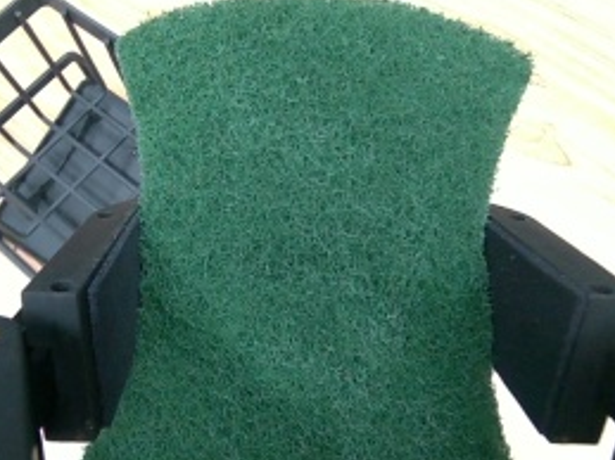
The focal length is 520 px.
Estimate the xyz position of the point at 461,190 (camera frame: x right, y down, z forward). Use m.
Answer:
(0.023, -0.006, 0.079)

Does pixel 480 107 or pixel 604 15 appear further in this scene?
pixel 604 15

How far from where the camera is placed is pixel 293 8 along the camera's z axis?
7.7 cm

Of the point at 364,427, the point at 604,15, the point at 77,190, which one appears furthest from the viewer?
the point at 604,15

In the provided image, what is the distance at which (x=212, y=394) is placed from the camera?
0.08 meters

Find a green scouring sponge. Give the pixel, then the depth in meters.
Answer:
(319, 254), 0.076 meters

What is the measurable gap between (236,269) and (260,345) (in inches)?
0.46

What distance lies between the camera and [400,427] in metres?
0.08

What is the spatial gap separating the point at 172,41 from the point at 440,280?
0.179 feet

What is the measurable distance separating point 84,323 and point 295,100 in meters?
0.04

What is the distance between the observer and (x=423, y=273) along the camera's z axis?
0.08m

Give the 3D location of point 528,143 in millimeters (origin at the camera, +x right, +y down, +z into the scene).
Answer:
(122, -49, 298)

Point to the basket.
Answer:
(17,141)

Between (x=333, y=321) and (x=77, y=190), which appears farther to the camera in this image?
(x=77, y=190)

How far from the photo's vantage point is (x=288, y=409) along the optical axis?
0.08 meters

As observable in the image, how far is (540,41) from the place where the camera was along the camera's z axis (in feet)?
1.06

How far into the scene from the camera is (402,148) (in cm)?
7.7

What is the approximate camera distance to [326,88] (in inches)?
3.01

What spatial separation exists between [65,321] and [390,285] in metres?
0.04
